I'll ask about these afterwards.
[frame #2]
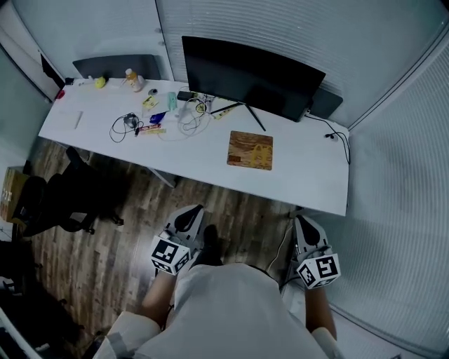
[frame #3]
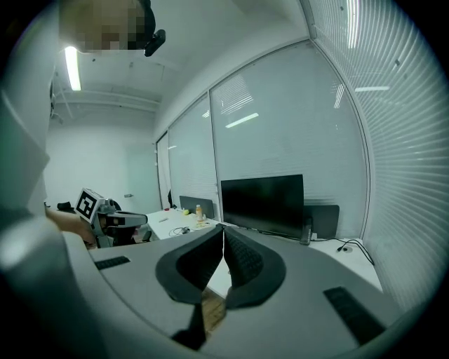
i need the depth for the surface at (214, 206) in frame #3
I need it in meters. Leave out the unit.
1.16
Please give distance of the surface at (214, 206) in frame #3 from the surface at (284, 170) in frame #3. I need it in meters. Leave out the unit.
0.81
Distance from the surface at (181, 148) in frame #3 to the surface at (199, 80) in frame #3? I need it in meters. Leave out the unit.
1.10
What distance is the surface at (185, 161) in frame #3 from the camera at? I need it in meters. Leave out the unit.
1.51
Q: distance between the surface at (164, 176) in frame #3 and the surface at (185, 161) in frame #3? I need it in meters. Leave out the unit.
1.01
